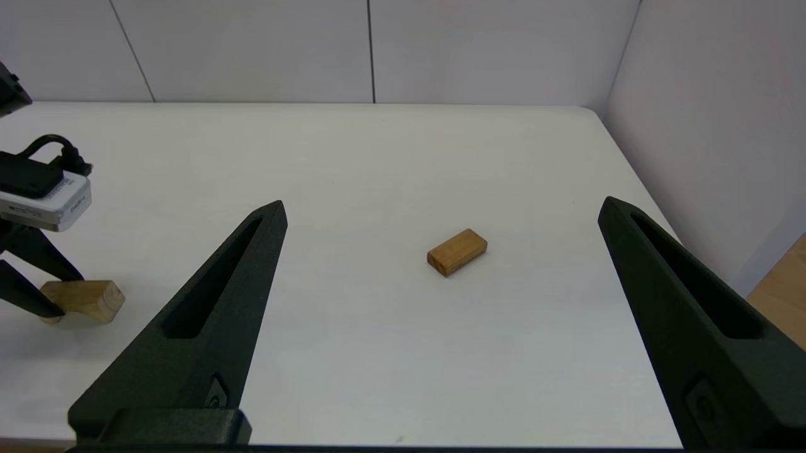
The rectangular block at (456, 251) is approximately 3.3 centimetres in width.
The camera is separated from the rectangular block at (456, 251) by 43.2 centimetres.
